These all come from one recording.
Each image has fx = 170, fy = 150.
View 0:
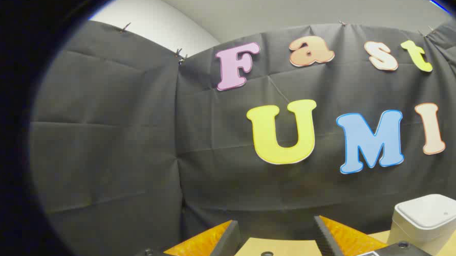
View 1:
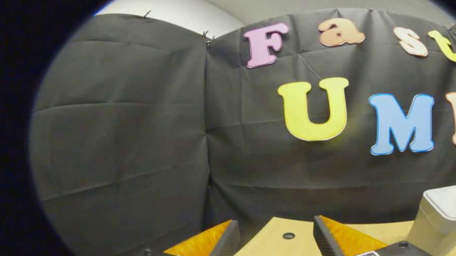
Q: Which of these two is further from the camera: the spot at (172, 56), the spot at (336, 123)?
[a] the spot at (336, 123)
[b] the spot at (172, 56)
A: [b]
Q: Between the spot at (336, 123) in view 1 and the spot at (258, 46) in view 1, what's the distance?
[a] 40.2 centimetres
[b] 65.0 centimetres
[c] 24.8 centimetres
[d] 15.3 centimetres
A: [b]
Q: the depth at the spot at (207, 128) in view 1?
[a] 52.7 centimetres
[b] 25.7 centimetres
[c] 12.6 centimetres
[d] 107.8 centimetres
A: [d]
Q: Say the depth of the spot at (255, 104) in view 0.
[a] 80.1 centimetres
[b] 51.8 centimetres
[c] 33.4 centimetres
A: [a]
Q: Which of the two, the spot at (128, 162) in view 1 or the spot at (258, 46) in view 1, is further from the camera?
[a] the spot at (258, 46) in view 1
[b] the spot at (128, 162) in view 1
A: [a]
